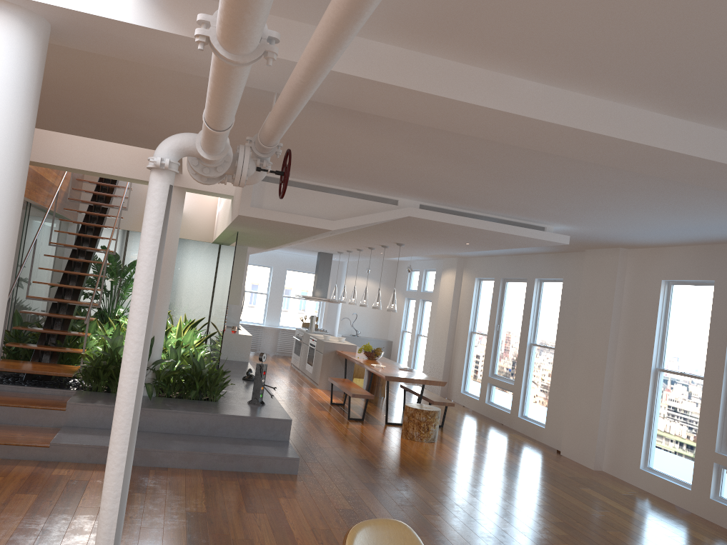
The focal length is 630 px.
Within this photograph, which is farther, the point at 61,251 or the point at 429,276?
the point at 429,276

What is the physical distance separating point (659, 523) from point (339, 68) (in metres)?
5.22

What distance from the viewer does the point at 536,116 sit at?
301 cm

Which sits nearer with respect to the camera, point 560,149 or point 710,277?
point 560,149

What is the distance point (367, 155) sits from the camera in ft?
15.1

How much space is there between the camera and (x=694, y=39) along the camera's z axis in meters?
2.37

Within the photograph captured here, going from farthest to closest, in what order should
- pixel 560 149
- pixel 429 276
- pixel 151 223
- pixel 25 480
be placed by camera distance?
1. pixel 429 276
2. pixel 25 480
3. pixel 560 149
4. pixel 151 223

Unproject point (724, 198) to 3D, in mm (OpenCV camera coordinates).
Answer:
(2538, -518, 4453)

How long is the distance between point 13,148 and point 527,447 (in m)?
7.46

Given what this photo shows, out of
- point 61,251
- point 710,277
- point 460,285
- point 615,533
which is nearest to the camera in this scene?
point 615,533

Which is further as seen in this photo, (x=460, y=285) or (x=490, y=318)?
(x=460, y=285)

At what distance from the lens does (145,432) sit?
19.5ft

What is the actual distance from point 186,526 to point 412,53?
131 inches

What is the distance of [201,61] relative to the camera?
9.35 ft

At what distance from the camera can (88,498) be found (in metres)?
4.49

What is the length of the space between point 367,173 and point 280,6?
9.04ft

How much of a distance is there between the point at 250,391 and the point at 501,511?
3.45 m

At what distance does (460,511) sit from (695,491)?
2651mm

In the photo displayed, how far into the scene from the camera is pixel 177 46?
270 centimetres

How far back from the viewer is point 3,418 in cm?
565

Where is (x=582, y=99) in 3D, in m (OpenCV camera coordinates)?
(1.06, -0.84, 3.08)

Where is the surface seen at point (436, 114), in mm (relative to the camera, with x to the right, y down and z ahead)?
(363, -786, 3154)

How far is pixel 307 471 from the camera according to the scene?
593cm
